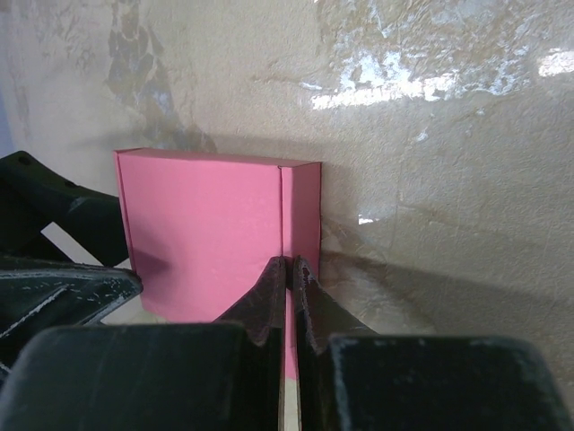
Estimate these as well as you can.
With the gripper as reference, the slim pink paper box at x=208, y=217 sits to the left.
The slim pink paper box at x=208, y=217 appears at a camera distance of 171mm.
